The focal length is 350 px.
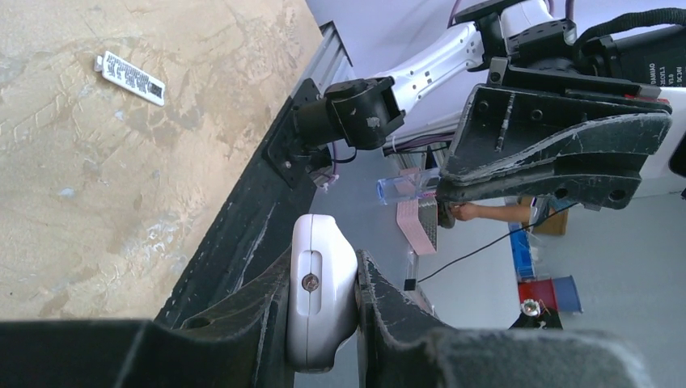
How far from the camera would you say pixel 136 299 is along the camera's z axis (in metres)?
0.265

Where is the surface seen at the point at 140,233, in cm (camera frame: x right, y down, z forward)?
(-16.7, 2.9, 27.7)

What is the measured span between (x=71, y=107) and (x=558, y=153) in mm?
319

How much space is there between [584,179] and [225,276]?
31.2 centimetres

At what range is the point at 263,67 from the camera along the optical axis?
0.463m

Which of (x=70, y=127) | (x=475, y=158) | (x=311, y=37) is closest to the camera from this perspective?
(x=475, y=158)

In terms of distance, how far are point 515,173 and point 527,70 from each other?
0.253 ft

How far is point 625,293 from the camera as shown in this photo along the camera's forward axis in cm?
229.7

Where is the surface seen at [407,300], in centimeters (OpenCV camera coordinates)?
(1.5, 2.6, 8.9)

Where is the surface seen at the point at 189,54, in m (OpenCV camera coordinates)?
(-0.163, -0.146, 0.354)

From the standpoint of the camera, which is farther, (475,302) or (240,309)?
(475,302)

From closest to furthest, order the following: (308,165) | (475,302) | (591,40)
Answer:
(591,40) < (308,165) < (475,302)

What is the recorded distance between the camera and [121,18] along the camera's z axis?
11.57 inches

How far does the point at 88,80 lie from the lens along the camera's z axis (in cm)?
26.1

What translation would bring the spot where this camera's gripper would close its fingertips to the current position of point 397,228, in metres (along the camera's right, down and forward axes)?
(0.126, 0.051, 0.690)

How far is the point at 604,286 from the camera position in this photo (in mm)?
2388

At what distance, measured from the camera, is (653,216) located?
2.583 metres

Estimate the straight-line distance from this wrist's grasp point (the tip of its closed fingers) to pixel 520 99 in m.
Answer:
0.146

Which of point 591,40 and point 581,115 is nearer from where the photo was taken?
point 581,115

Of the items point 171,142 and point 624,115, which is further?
point 171,142

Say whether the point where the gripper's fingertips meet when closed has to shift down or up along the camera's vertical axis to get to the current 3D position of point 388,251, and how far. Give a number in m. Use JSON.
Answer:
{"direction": "down", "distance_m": 0.094}

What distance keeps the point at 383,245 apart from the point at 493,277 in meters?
2.020

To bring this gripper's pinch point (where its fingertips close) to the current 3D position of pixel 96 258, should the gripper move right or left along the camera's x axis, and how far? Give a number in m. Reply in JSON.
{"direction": "left", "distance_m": 0.172}

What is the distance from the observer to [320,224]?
0.363ft

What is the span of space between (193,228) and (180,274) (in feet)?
0.144

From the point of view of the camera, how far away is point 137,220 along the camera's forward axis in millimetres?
276

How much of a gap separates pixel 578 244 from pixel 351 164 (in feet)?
9.036
